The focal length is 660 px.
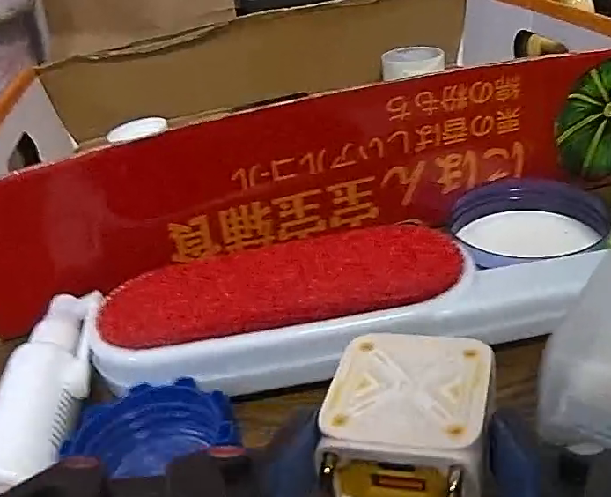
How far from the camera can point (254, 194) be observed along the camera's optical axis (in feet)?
0.835

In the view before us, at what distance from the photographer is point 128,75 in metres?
0.438

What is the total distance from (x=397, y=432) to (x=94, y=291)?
0.534 feet

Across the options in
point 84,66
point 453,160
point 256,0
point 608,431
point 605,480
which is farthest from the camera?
point 256,0

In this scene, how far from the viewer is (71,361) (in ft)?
0.674

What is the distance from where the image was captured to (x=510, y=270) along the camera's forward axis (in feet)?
0.689

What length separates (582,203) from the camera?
26.5 centimetres

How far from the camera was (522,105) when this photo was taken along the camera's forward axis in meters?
0.261

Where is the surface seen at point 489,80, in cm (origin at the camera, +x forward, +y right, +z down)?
(25.2, 7.3, -6.8)

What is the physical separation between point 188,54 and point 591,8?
30.2cm

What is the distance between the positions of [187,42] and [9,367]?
0.298m

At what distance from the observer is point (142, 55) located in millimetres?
435

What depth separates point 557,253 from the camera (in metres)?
0.244

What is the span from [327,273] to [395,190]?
70 mm

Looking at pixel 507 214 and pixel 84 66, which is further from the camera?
pixel 84 66

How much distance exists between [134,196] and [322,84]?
0.257m

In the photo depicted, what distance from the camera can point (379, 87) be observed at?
0.243 metres

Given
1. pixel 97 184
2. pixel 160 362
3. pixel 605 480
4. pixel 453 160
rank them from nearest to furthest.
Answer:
pixel 605 480, pixel 160 362, pixel 97 184, pixel 453 160

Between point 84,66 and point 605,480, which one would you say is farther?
point 84,66

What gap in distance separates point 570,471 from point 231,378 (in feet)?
0.398

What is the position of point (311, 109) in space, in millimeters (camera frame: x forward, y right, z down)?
(242, 1, -51)

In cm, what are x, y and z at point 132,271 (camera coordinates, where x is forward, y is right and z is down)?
(25.9, -7.0, 0.9)

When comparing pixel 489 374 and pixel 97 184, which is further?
pixel 97 184
